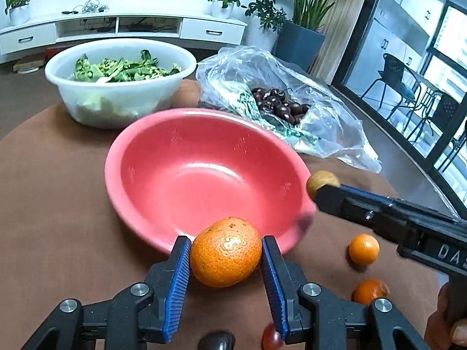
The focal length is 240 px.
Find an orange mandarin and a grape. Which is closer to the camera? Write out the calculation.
Orange mandarin: at (225, 253), depth ≈ 10.7 cm
Grape: at (272, 339), depth ≈ 15.8 cm
Depths: 10.7 < 15.8
Answer: orange mandarin
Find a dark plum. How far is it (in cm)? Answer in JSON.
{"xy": [216, 348], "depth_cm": 14.0}
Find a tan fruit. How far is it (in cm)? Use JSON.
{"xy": [322, 180], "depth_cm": 15.8}
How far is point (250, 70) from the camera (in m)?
0.365
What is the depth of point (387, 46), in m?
2.162
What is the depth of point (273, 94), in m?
0.429
